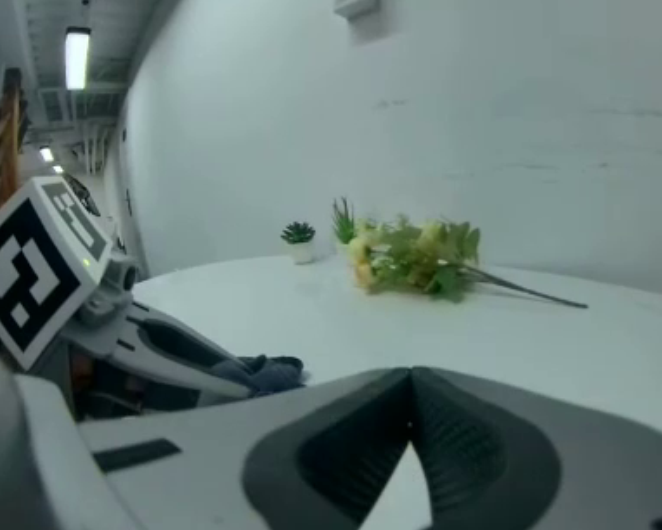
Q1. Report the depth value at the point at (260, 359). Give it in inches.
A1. Roughly 9.0 in from the viewpoint.

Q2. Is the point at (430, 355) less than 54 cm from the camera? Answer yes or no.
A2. Yes.

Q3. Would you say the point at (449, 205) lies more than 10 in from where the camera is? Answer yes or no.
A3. Yes.

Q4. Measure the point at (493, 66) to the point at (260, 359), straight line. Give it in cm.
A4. Around 51.1 cm.

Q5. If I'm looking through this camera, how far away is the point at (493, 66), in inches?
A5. I'd estimate 11.6 in.

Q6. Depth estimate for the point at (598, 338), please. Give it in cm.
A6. Roughly 17.2 cm from the viewpoint.

